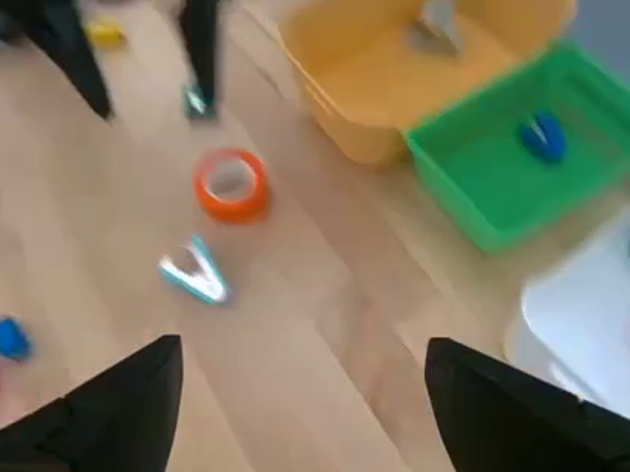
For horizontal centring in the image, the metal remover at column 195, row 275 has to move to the right.
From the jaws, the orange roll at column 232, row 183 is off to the left as seen in the photo.
